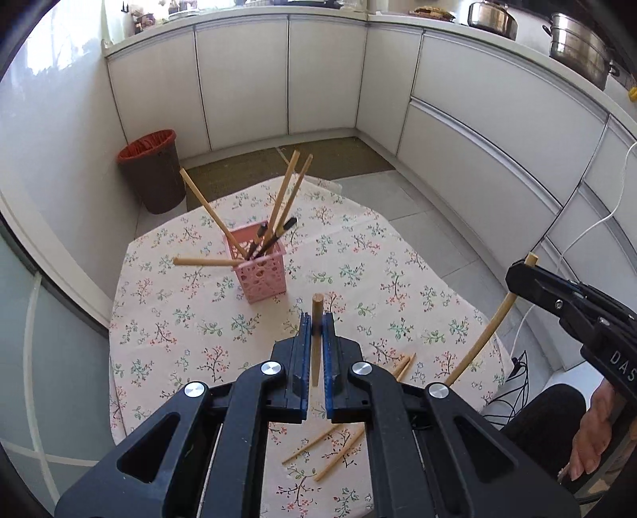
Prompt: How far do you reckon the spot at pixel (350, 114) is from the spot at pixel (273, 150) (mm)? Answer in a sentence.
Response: Between the spot at pixel (350, 114) and the spot at pixel (273, 150), the distance is 478 mm.

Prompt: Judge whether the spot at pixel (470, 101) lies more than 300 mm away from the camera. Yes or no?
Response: yes

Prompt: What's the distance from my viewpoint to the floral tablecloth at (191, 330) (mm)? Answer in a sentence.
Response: The estimated depth of the floral tablecloth at (191, 330) from the camera is 346 mm.

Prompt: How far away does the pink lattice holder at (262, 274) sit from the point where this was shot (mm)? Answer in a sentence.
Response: The range from the camera to the pink lattice holder at (262, 274) is 345 mm.

